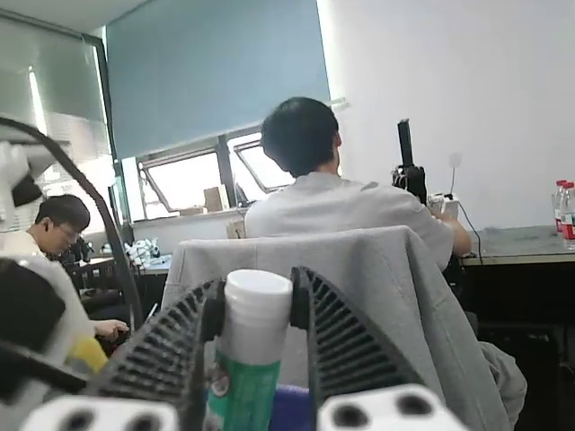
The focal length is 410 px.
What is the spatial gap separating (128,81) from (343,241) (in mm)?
2541

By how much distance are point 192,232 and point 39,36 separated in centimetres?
156.9

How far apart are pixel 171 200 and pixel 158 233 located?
0.871 ft

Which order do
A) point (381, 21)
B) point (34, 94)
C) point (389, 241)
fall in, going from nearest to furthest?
point (389, 241), point (381, 21), point (34, 94)

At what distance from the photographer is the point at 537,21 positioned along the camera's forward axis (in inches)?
60.10

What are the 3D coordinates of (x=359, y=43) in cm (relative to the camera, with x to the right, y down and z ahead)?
(35.7, -77.8, 188.9)

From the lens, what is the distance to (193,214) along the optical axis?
260.1 cm

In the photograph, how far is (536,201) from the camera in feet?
5.220

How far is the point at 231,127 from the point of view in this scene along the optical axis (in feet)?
7.687

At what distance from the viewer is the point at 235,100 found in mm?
2302

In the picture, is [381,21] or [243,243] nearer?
[243,243]

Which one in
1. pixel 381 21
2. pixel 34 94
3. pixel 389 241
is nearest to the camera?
pixel 389 241

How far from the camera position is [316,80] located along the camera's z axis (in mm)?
2037

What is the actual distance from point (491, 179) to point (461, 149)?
0.563 feet

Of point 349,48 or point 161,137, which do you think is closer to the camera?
point 349,48

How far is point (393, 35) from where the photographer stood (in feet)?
5.929

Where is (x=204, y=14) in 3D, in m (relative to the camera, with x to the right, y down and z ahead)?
(-0.448, -1.130, 2.345)

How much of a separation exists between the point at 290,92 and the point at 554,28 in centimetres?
114.8

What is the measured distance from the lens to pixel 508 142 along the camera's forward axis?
1.621 metres

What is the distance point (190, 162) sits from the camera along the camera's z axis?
256.6 cm

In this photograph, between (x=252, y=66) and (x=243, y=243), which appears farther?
(x=252, y=66)

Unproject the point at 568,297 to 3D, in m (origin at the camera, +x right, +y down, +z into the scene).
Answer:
(0.874, 0.263, 1.247)

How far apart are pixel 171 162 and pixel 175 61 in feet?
2.024
